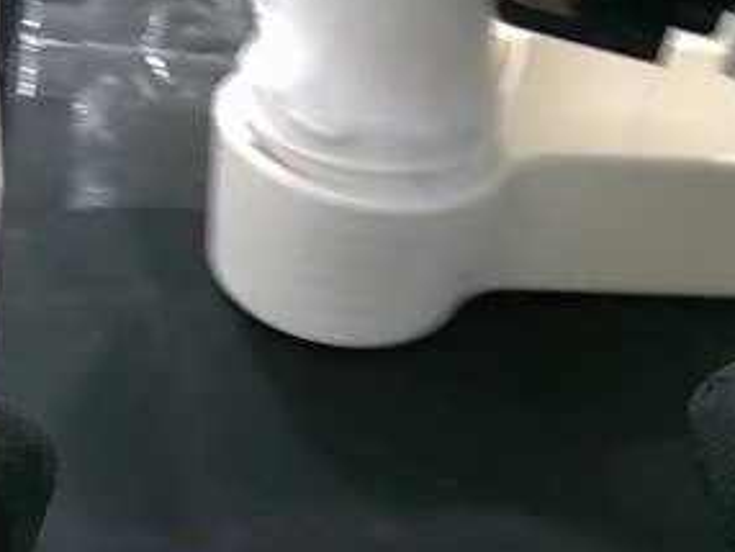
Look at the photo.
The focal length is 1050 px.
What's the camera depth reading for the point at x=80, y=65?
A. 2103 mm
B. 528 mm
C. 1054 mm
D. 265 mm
D.

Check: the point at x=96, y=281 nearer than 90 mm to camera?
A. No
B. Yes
A.

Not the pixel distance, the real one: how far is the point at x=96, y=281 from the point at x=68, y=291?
6 mm

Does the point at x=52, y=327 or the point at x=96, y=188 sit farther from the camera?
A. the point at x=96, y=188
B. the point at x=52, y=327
A.

